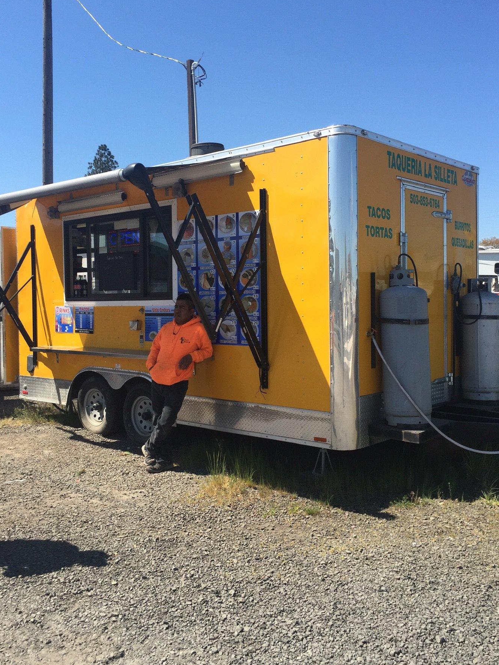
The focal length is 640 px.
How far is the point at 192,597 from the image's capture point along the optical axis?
11.9ft

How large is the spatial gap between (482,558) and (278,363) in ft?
6.90

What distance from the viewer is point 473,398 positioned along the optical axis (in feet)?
19.7

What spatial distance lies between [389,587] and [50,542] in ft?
7.45

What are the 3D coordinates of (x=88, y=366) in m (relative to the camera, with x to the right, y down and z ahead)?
(-1.79, 0.38, 7.19)

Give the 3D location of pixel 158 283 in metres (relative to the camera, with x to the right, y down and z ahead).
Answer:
(-0.91, -0.50, 6.47)

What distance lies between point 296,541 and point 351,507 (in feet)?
2.39

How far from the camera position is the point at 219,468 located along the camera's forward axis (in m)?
5.86

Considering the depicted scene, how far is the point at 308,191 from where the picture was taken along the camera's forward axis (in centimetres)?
502

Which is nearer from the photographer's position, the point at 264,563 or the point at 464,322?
the point at 264,563

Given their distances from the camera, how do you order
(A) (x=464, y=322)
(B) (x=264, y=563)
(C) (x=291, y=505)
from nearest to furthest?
1. (B) (x=264, y=563)
2. (C) (x=291, y=505)
3. (A) (x=464, y=322)

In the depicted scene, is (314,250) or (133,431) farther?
(133,431)

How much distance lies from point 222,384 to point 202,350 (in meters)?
0.37

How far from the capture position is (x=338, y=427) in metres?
4.88

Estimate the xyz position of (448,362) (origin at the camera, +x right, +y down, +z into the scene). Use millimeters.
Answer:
(1850, 274, 6001)

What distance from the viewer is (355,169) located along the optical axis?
4.88m

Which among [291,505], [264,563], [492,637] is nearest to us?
[492,637]

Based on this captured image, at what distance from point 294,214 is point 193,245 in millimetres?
1287

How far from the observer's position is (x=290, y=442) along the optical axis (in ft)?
17.8

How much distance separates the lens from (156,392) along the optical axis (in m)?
6.06

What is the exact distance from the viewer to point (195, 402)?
6067 millimetres

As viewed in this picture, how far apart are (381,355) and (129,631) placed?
2.68m

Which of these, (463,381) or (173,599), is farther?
(463,381)
